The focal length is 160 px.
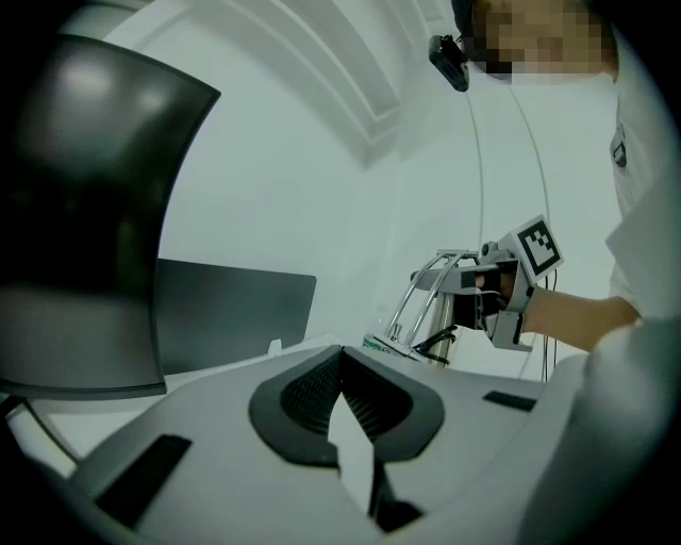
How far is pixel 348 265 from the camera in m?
0.715

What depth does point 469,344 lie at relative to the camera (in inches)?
18.48

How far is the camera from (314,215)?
50.1 cm

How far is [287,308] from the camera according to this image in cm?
42.3

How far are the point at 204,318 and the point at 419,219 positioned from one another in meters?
0.765

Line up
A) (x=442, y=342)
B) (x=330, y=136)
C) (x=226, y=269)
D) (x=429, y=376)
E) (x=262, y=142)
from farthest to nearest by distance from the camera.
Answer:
(x=330, y=136) > (x=262, y=142) > (x=226, y=269) > (x=442, y=342) > (x=429, y=376)

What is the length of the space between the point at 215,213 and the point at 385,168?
72.0 centimetres

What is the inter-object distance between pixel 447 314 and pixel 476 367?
546mm

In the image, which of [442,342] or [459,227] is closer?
[442,342]

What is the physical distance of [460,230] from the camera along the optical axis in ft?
1.738

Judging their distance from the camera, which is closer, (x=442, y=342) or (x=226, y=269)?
(x=442, y=342)

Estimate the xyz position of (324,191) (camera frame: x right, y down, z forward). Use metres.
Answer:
(-0.057, -0.274, 0.510)

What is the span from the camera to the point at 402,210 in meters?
0.662

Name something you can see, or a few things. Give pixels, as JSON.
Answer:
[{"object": "lamp", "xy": [430, 304]}]

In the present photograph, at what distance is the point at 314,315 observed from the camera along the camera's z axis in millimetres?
591

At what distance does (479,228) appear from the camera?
19.26 inches

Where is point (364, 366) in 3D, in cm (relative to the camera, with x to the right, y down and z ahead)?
(1.3, 5.3, 8.1)

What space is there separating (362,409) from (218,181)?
0.417 meters
